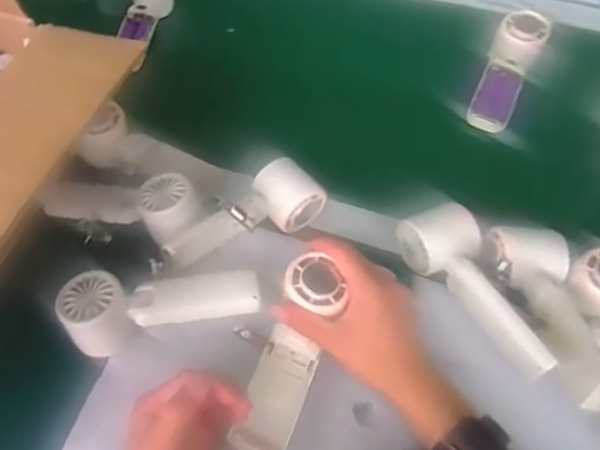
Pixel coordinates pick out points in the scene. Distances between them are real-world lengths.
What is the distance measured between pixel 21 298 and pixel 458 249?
0.41 m

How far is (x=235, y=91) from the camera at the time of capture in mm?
810

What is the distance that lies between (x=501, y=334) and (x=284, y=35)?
0.53 metres

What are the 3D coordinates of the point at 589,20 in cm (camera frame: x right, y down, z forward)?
(37.8, -27.3, 74.5)

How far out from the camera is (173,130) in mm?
801

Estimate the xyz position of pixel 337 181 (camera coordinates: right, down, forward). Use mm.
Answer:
(57, -72, 867)

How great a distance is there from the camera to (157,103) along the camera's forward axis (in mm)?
770

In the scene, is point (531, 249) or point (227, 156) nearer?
point (531, 249)

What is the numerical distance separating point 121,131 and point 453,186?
51.2 cm

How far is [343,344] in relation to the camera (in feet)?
1.35

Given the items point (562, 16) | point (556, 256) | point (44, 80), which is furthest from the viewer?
point (562, 16)

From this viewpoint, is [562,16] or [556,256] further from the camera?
[562,16]

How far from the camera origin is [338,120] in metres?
0.84

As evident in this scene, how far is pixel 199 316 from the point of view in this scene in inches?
16.82

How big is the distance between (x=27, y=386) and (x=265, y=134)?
51.0cm

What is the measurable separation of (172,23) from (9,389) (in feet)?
1.71

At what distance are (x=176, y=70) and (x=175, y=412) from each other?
56.4 cm

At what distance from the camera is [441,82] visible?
0.80 meters

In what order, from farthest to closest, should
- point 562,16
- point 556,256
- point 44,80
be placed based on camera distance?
point 562,16 > point 556,256 > point 44,80

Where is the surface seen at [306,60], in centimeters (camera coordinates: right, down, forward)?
(0.8, -25.3, 80.6)

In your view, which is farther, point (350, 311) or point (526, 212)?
point (526, 212)

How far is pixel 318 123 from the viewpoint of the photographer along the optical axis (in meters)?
0.84

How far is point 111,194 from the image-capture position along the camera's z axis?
490 millimetres
